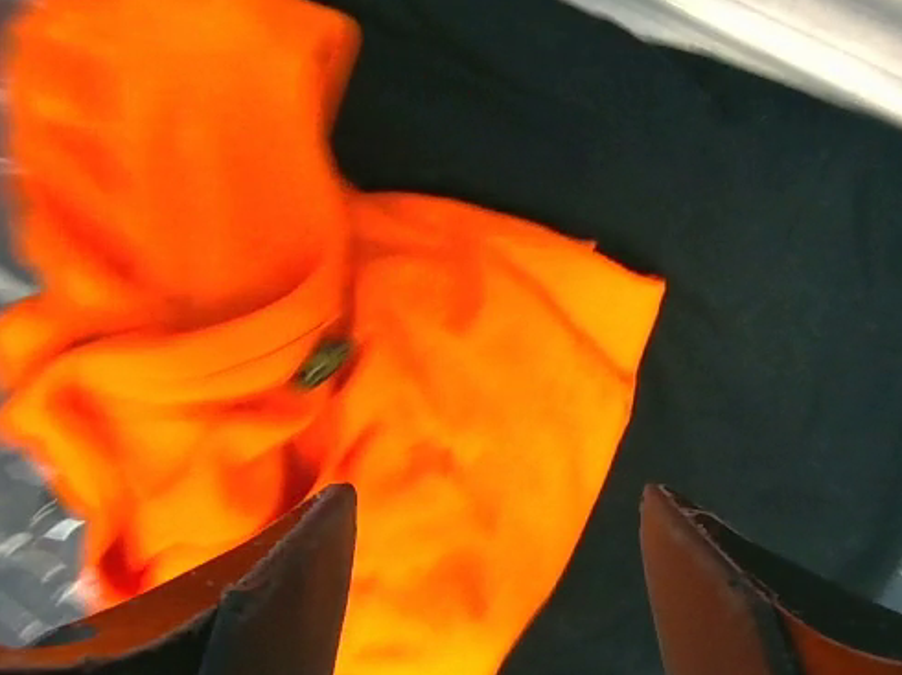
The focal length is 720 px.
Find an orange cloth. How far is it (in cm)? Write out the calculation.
Position in the image: (192, 228)
Edges: (17, 171), (574, 547)
Apparent span = sqrt((574 - 17)**2 + (547 - 171)**2) = 672 px
True span ~ 19.5 cm
Distance from the camera = focal length * true span / apparent span = 720 * 19.5 / 672 = 20.9 cm
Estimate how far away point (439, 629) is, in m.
0.235
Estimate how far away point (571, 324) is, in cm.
20.3
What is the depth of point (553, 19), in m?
0.189
